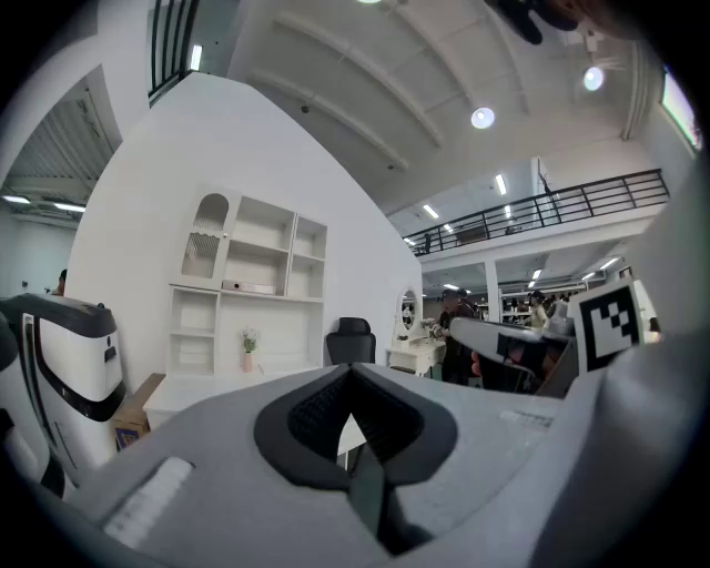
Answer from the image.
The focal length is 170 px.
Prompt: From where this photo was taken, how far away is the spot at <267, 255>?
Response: approximately 46.9 inches

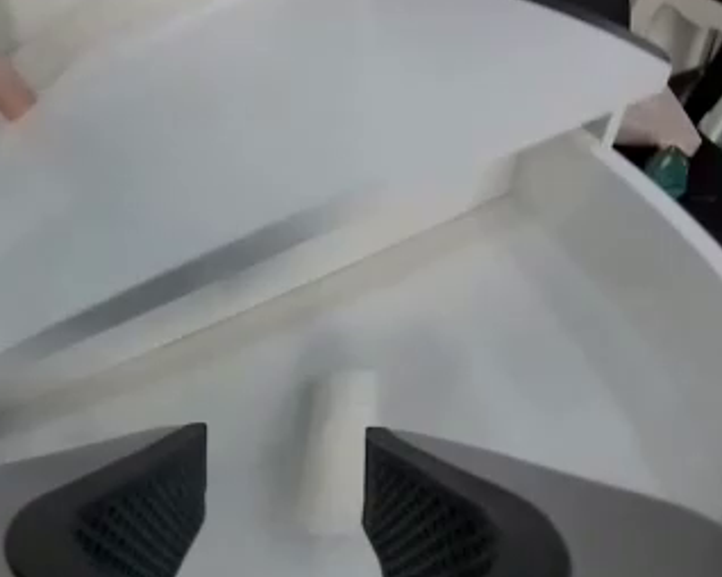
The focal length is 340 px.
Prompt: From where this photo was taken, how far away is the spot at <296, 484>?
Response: approximately 6.8 inches

